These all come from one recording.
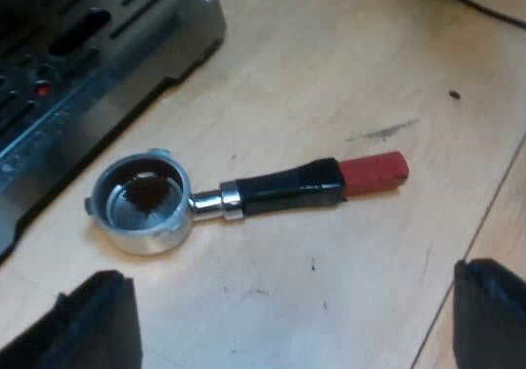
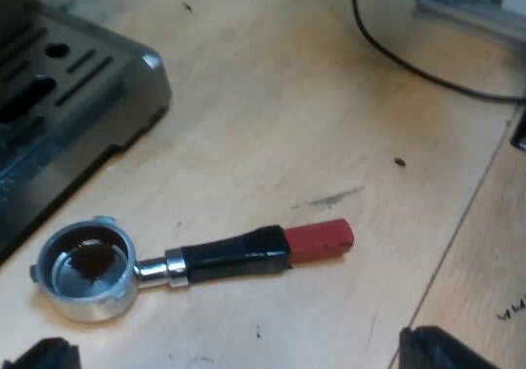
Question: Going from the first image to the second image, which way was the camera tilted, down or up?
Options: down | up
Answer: up

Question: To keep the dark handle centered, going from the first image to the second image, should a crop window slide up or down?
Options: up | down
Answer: down

